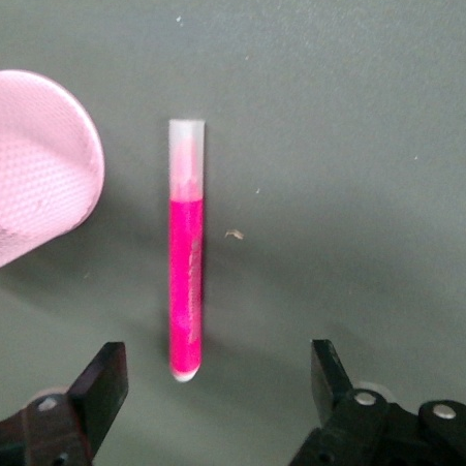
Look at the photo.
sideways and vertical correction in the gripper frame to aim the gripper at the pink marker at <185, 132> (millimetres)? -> left by 16 mm, then up by 100 mm
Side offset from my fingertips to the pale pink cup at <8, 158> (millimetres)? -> left by 72 mm
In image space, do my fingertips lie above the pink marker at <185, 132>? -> no
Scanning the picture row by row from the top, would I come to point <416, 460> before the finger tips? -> no
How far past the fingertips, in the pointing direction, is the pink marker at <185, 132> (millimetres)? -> 20 mm
